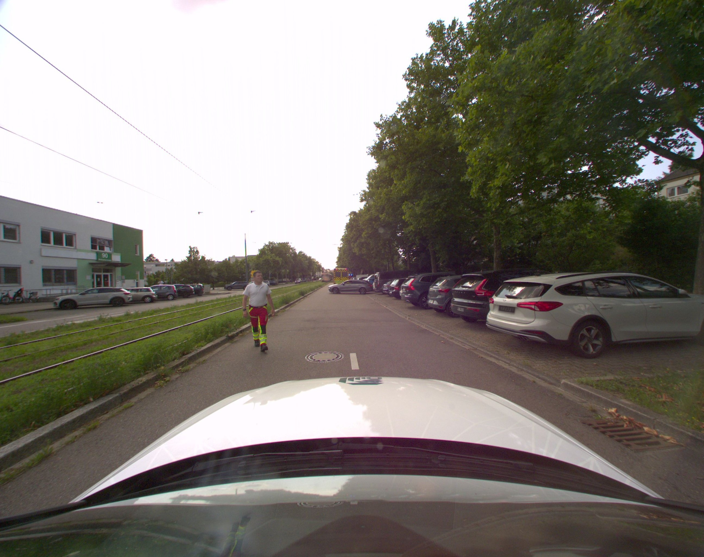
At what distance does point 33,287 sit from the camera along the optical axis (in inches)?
977

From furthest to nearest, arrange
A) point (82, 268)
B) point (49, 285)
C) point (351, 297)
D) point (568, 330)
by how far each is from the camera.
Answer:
point (82, 268), point (49, 285), point (351, 297), point (568, 330)

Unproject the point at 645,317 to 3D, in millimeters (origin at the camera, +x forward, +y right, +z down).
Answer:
(4812, 5268, 728)

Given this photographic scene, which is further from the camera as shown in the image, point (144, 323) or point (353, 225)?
point (353, 225)

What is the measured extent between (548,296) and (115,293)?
2746 cm

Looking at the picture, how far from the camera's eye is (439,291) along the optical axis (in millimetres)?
9858

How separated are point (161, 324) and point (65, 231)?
100ft

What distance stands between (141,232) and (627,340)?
166ft

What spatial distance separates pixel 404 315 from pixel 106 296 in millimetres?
23203

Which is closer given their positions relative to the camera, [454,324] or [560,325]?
[560,325]

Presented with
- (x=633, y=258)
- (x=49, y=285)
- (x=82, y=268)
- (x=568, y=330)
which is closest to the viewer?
(x=568, y=330)

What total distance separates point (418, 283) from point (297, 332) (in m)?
6.73

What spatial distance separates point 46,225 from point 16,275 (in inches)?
218

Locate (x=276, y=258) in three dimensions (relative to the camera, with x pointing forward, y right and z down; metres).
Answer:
(67.08, -20.51, -4.60)

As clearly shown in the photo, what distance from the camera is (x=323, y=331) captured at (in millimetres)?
7676

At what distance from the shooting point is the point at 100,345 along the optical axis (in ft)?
21.7

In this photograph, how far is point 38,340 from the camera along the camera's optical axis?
292 inches

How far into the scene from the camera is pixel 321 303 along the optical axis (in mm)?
16337

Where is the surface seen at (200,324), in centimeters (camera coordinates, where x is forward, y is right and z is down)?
(953, -567, 168)

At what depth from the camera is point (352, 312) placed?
11.9 metres

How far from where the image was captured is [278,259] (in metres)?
66.3

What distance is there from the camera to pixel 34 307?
65.9 ft
